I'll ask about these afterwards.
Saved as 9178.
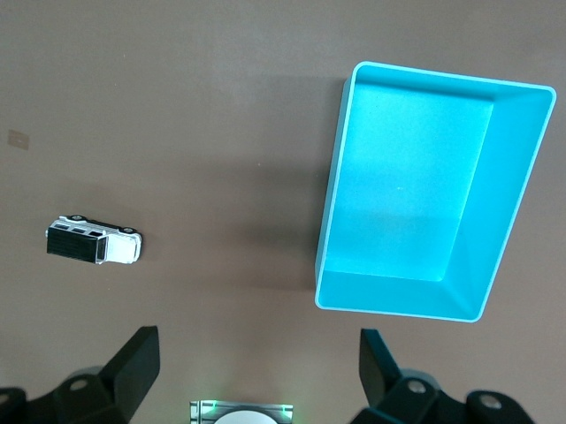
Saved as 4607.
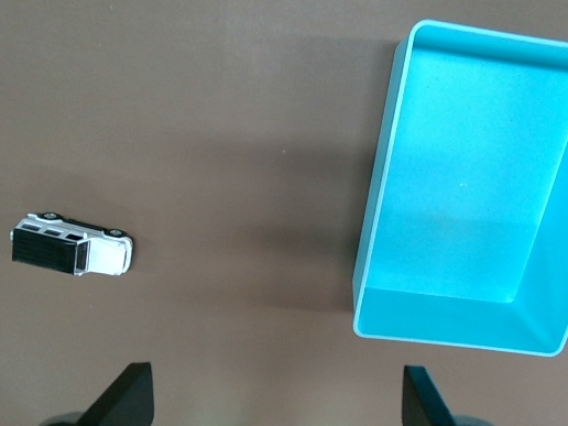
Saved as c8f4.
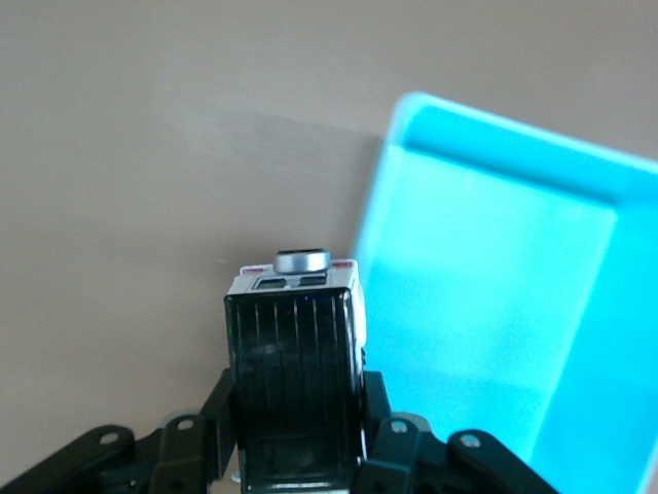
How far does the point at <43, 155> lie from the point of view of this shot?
approximately 0.317 m
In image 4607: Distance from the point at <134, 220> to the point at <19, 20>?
approximately 0.245 m
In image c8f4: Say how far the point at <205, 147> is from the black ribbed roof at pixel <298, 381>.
approximately 0.246 m
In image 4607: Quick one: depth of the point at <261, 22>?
approximately 0.458 m
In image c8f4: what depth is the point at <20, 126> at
approximately 0.313 m
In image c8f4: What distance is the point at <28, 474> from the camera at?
approximately 0.095 m
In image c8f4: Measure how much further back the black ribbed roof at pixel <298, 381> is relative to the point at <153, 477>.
approximately 0.045 m
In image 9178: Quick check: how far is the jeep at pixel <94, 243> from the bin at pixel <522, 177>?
approximately 0.585 m
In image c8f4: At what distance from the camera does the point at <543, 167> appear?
approximately 0.297 m
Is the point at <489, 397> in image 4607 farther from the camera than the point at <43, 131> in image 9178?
yes
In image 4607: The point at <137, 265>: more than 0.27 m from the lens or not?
yes
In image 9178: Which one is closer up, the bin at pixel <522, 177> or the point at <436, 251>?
the bin at pixel <522, 177>
